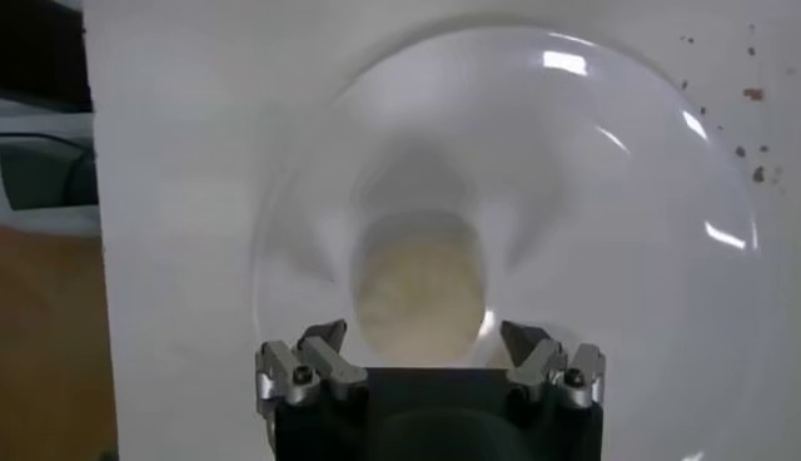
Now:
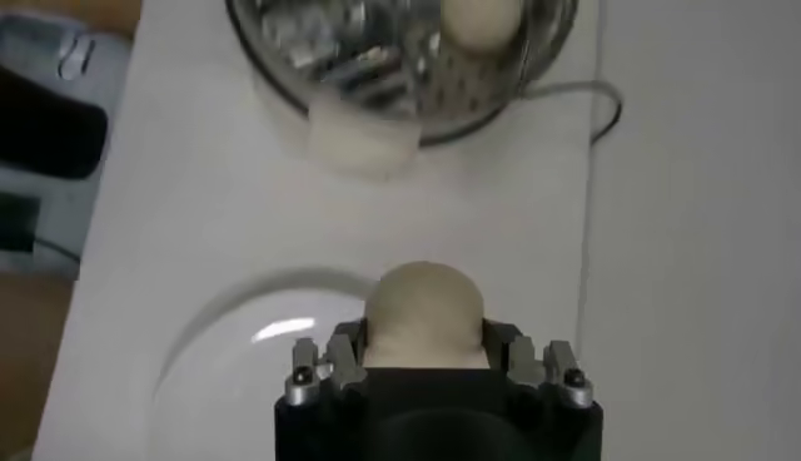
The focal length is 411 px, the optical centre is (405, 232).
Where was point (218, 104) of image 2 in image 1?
out of view
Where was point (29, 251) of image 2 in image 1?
[100, 201]
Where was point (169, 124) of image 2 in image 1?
out of view
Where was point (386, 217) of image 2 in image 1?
out of view
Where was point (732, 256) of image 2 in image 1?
out of view
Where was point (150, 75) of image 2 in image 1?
out of view
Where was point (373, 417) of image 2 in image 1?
on the gripper
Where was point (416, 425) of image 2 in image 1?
on the gripper
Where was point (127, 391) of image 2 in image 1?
[213, 272]
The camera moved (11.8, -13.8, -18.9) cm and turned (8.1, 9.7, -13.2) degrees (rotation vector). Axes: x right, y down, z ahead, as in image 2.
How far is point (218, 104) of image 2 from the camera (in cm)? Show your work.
In image 1: out of view, so can't triangulate
Depth ≈ 47.0 cm
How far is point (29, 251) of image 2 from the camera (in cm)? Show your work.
In image 1: (100, 201)
Lens distortion: small
Without the rotation = (100, 201) rotated by (-8.1, -9.7, 13.2) degrees = (-7, 171)
Parallax in y = 171 - 251 = -80 px
Pixels from centre = 171 - 232 = -61 px
Depth = (focal length · move down - pixels from centre · move ahead) / parallax = (411 · (-13.8) - (-61) · (-18.9)) / (-80) = (-5671.8 - 1152.9) / (-80) = -6824.7 / (-80) = 85.3 cm
